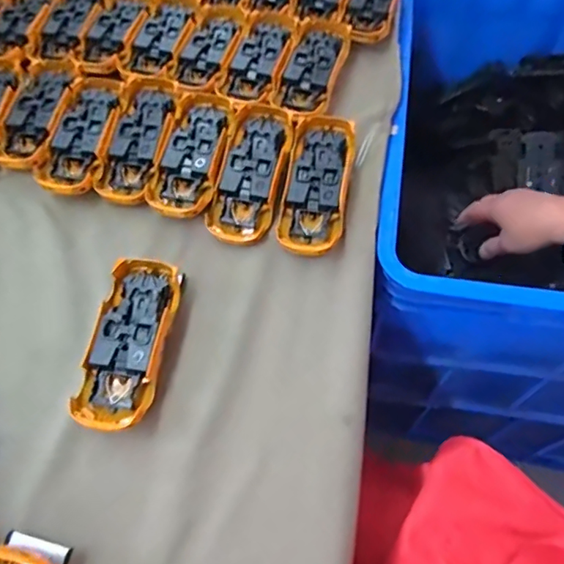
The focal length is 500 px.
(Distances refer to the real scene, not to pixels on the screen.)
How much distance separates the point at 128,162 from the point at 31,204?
97 mm

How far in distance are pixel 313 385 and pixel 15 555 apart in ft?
0.698

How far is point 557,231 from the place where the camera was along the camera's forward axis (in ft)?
1.545

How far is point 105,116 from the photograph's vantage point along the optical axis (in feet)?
1.559

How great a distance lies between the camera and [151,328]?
37.1 centimetres

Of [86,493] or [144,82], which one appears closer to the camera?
[86,493]

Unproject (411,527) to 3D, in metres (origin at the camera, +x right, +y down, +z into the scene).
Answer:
(0.112, 0.213, 0.431)

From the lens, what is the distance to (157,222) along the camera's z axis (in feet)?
1.481

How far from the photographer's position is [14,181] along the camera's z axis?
1.529 ft

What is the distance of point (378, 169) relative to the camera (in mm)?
466

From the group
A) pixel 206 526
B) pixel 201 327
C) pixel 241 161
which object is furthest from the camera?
pixel 241 161

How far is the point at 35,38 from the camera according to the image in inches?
20.83

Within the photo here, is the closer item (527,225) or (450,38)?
(527,225)

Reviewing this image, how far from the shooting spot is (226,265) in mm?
421

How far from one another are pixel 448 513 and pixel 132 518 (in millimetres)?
274

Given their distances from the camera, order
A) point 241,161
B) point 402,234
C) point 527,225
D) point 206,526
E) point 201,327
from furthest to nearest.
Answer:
1. point 402,234
2. point 527,225
3. point 241,161
4. point 201,327
5. point 206,526

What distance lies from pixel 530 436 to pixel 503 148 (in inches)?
24.18

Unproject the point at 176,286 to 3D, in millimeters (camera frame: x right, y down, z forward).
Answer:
(-83, 3, 392)

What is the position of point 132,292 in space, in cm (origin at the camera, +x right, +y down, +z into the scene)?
(-11.7, 0.8, 38.8)

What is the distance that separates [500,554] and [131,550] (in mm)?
312

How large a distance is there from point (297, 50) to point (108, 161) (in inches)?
8.59

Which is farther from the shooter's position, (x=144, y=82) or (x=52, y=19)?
(x=52, y=19)
